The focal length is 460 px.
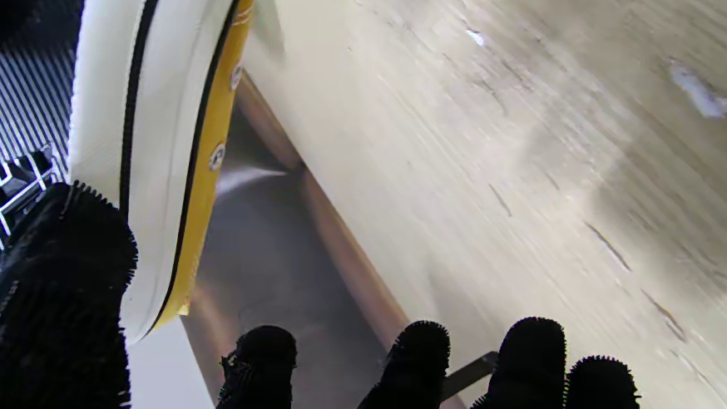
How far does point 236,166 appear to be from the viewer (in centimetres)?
59.4

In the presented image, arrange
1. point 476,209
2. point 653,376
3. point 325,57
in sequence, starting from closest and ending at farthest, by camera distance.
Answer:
point 653,376 → point 476,209 → point 325,57

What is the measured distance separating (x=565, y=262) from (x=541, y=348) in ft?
0.356

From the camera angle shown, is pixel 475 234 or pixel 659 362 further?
pixel 475 234

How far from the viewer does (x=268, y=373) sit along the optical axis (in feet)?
0.345

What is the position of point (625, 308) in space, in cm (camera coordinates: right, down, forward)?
(10.1, 4.1, 18.1)

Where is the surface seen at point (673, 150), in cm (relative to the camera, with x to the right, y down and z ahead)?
(8.7, -1.5, 13.5)

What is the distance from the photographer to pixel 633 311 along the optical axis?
0.178 m

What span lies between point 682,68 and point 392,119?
188 millimetres

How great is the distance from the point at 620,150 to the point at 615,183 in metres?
0.013

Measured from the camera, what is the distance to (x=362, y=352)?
47.2 cm

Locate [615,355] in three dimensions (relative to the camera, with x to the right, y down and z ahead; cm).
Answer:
(10.7, 6.5, 19.8)

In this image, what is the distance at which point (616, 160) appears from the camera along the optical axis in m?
0.153

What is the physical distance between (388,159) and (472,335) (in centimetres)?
14.2

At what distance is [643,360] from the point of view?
0.184 meters

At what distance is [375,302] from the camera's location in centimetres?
49.9

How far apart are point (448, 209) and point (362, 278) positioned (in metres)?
0.251

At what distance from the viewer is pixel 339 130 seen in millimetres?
406

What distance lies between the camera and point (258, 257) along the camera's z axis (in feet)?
1.740

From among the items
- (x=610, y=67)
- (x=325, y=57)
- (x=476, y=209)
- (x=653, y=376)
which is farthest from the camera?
(x=325, y=57)

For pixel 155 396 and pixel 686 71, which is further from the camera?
pixel 155 396

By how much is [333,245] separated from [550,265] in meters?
0.345

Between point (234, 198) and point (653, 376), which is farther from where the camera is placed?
point (234, 198)
